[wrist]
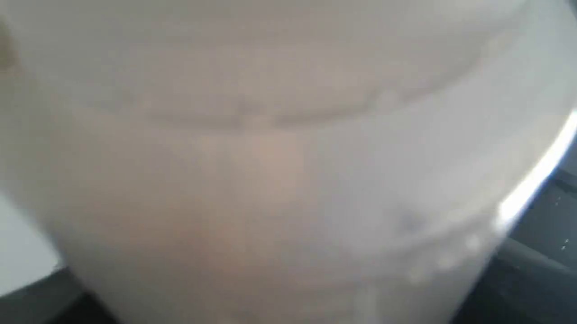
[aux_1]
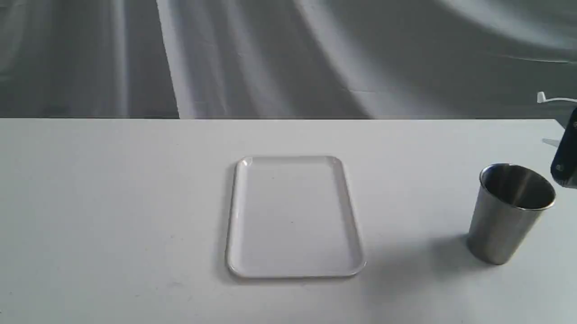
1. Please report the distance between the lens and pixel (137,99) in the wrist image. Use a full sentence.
The photo places pixel (137,99) in the wrist image at a depth of 231 millimeters.
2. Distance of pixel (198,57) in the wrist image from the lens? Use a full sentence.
From the lens, pixel (198,57) in the wrist image is about 240 millimeters away.
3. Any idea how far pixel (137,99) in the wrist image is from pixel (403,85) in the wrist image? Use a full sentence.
The straight-line distance between pixel (137,99) in the wrist image and pixel (403,85) in the wrist image is 160 millimeters.
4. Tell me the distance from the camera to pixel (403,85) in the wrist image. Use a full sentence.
Pixel (403,85) in the wrist image sits 253 millimeters from the camera.
